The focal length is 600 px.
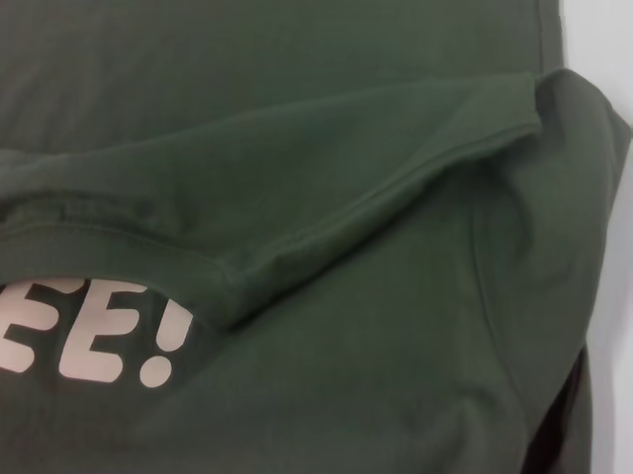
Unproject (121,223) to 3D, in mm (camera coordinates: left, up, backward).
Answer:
(98, 7, -292)

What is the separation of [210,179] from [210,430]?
119mm

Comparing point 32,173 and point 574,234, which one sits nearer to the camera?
point 574,234

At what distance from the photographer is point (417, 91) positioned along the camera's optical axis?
299 mm

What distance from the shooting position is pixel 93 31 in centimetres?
38.6

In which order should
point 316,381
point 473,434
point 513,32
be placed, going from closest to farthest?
point 473,434 → point 316,381 → point 513,32

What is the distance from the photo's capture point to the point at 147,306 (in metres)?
0.269

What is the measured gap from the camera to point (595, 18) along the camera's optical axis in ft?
1.032

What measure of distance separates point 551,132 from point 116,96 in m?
0.238

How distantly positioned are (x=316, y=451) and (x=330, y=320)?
0.052 meters

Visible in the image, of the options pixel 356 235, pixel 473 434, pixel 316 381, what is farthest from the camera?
pixel 356 235

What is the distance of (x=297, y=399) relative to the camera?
23.4 centimetres

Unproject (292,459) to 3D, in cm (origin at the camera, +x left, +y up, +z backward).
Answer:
(1.1, -8.2, -22.2)

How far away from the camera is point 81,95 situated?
35.5 cm

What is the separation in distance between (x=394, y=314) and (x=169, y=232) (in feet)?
0.383

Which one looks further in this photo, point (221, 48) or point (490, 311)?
point (221, 48)

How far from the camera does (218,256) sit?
27.7 centimetres

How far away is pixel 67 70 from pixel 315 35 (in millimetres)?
154

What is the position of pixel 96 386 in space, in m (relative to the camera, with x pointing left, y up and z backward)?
(0.095, -0.062, -0.253)

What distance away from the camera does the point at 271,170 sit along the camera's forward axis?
291 millimetres

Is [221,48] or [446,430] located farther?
[221,48]

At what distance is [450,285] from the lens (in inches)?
9.67

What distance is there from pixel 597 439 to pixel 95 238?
234 millimetres
